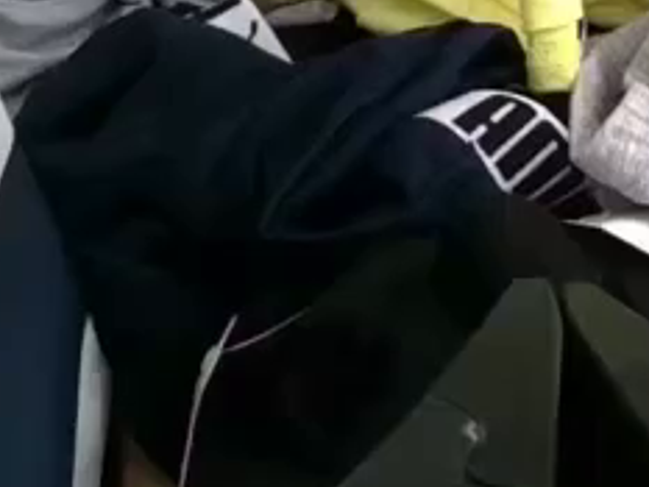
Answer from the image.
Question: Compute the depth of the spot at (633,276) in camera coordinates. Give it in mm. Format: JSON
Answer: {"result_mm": 224}

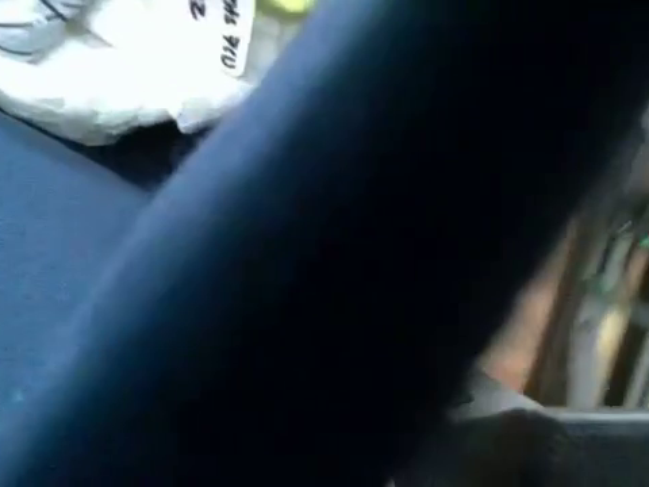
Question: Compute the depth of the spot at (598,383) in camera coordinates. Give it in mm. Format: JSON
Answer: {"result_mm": 259}

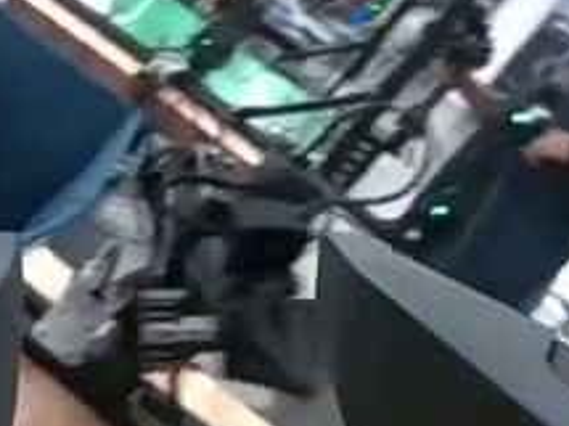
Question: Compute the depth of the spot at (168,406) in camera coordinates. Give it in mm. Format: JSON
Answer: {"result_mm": 852}

